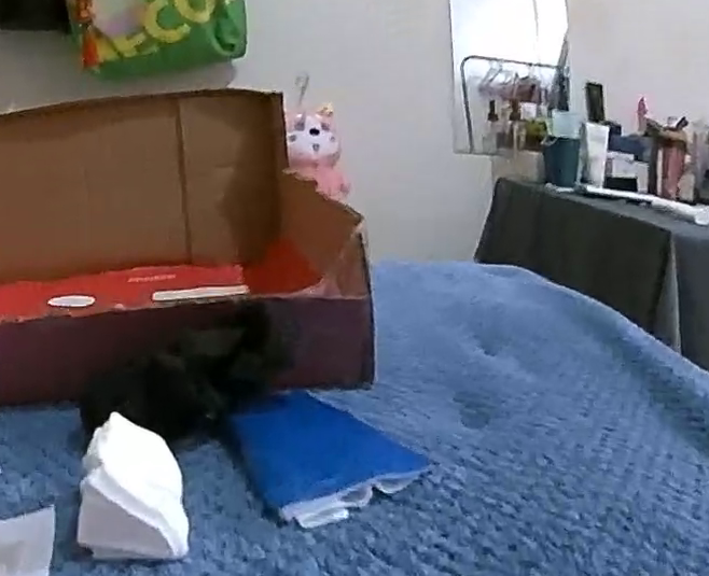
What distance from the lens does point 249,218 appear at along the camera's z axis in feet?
1.67

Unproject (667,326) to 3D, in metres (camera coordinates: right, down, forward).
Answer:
(0.449, 0.027, 0.870)

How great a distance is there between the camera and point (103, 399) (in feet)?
0.71

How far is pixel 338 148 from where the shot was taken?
1.37 metres

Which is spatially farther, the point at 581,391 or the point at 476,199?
the point at 476,199

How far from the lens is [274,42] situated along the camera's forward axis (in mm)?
1357

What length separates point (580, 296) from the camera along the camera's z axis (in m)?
0.46

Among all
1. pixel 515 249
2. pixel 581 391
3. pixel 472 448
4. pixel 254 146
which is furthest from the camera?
pixel 515 249

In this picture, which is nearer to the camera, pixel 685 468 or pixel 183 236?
pixel 685 468

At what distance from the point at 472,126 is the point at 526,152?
0.13 meters

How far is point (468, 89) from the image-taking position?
1.45 m

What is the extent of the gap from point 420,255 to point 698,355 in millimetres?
742

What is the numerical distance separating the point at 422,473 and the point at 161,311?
115 mm

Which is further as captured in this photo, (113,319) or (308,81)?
(308,81)

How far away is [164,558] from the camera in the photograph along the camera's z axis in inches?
6.24

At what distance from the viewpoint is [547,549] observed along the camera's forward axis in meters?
0.17

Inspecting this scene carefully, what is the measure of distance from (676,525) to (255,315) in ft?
0.53

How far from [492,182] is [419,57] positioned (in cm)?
32.1

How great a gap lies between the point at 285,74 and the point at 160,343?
1.23 m

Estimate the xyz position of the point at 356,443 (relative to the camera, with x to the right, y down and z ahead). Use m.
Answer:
(0.001, 0.050, 0.213)

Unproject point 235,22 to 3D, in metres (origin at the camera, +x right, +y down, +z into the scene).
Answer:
(-0.200, -0.539, 1.236)

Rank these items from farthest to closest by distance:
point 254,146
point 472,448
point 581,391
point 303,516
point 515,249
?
1. point 515,249
2. point 254,146
3. point 581,391
4. point 472,448
5. point 303,516

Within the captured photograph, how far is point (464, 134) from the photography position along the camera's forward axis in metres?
1.48
